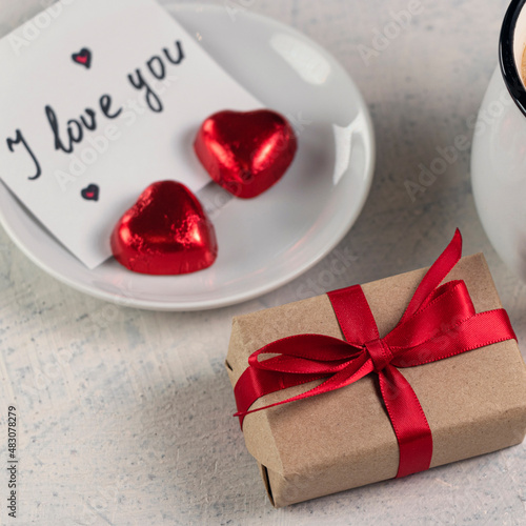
Jaw opening for the heart-shaped chocolate near (x=165, y=233)?
Looks like 3.8 cm.
Give the depth of the heart-shaped chocolate near (x=165, y=233) relative to the camera.
35.2 cm or so.
Estimate depth: the red ribbon near (x=381, y=357).
I'd say 30.7 cm.
